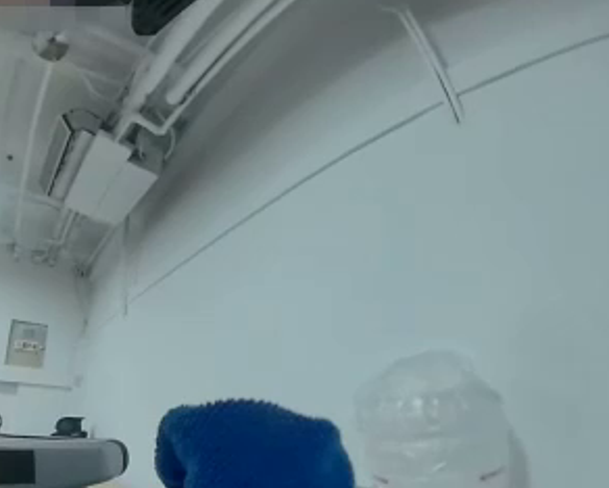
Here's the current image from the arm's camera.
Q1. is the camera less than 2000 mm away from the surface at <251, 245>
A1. yes

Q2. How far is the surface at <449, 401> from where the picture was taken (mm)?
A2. 418 mm, roughly.

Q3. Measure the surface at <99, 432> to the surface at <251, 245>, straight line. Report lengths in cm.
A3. It's about 231.6 cm.

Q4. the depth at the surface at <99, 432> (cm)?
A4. Approximately 205.7 cm.

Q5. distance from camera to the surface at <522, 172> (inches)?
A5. The camera is 27.1 in from the surface at <522, 172>.

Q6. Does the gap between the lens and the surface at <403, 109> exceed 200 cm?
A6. no

